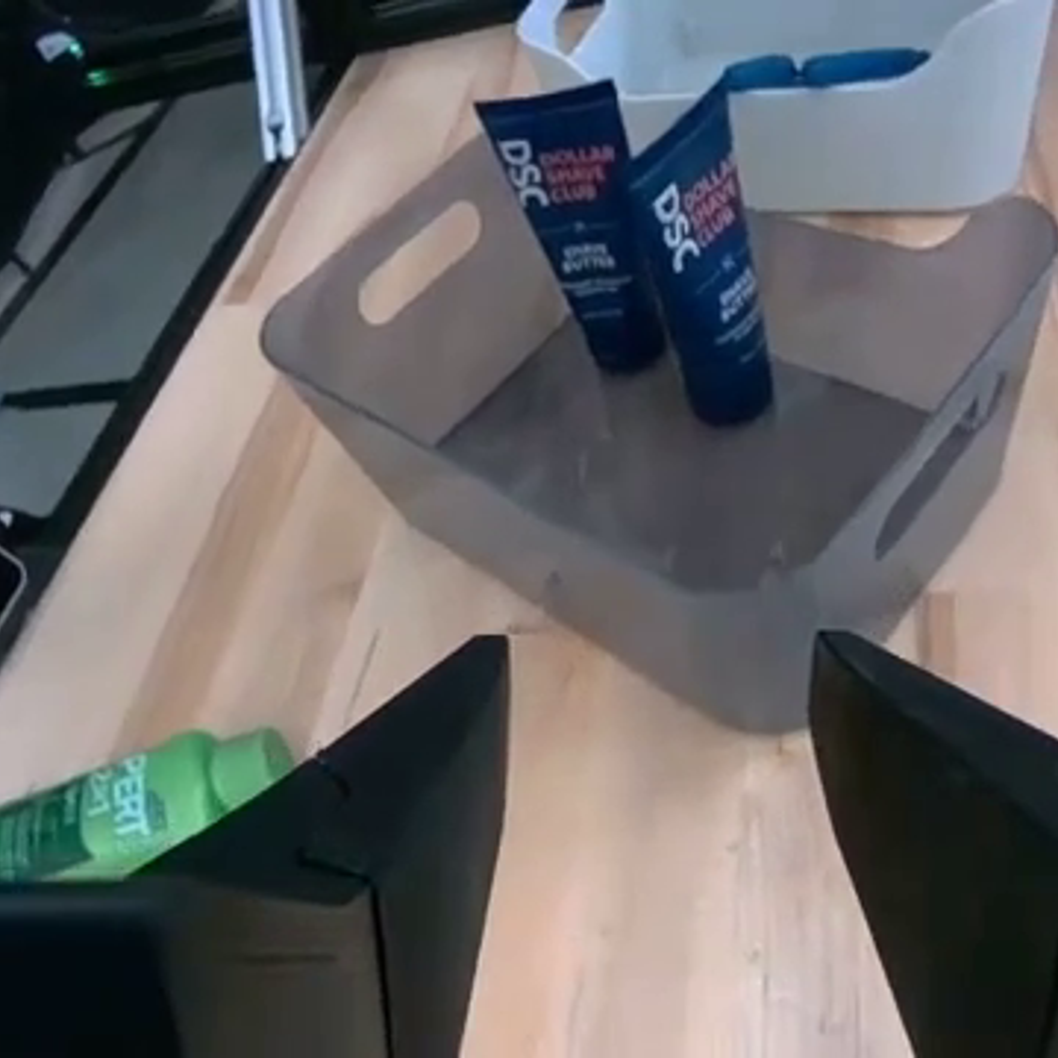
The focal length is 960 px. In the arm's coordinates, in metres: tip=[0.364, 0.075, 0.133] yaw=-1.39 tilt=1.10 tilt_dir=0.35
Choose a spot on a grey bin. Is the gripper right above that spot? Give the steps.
Grey bin: pixel (665, 468)
Going straight down, the gripper lands at: (835, 1004)
Offset right in the image ≈ -0.028 m
Offset up in the image ≈ 0.165 m
Image right, in the arm's axes = (cos(yaw), sin(yaw)) = (cos(-1.39), sin(-1.39)) = (0.180, -0.984)
Image up, in the arm's axes = (-sin(yaw), cos(yaw)) = (0.984, 0.180)
Move = offset right × image right + offset up × image up = -0.028 × (0.180, -0.984) + 0.165 × (0.984, 0.180) = (0.157, 0.057) m
Target = tip + move = (0.364, 0.075) + (0.157, 0.057) = (0.521, 0.132) m
Distance to move = √(0.157² + 0.057²) = 0.167 m
Lined up (within 0.02 m)? 0.167 ≥ 0.02, so no
